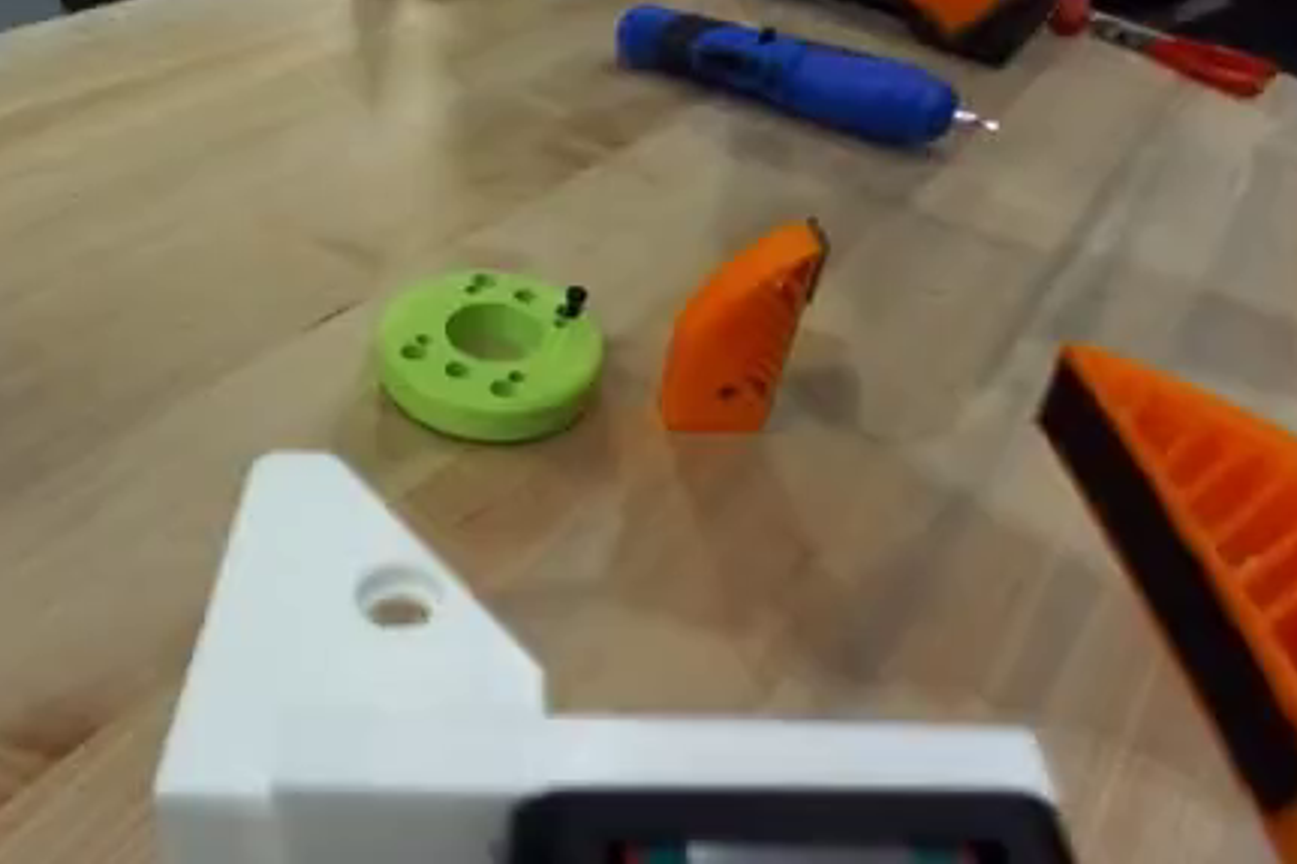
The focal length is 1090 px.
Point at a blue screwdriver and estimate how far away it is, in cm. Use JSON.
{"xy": [886, 100], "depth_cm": 62.6}
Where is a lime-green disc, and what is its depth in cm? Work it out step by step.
Location: (492, 341)
Opposite edges: (377, 356), (600, 356)
Size in pixels = 600 - 377 = 223 px
True size ≈ 8.6 cm
Distance from the camera = focal length × true size / size in pixels = 1090 × 8.6 / 223 = 42.0 cm
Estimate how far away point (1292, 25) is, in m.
0.963
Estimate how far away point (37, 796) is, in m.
0.285
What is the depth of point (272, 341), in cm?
44.1
